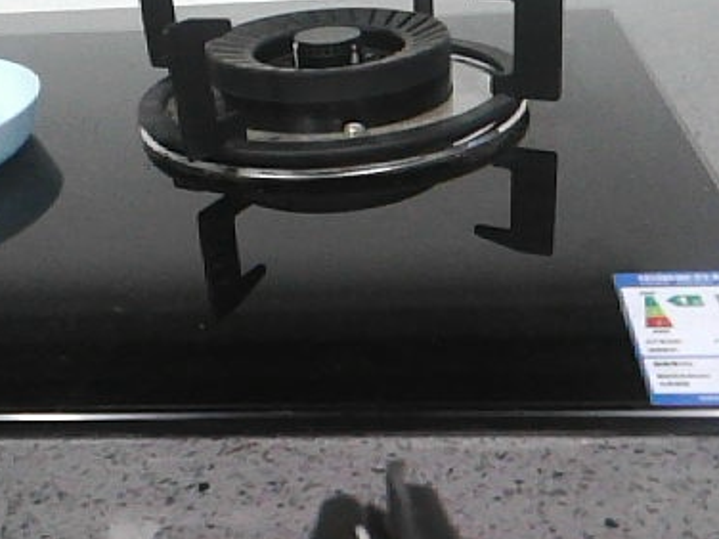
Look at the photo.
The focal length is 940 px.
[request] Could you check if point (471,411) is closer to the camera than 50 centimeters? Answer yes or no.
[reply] yes
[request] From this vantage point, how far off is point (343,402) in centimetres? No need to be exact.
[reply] approximately 24 centimeters
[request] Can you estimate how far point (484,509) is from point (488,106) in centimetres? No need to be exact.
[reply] approximately 22 centimeters
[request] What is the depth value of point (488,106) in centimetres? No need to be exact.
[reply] approximately 39 centimeters
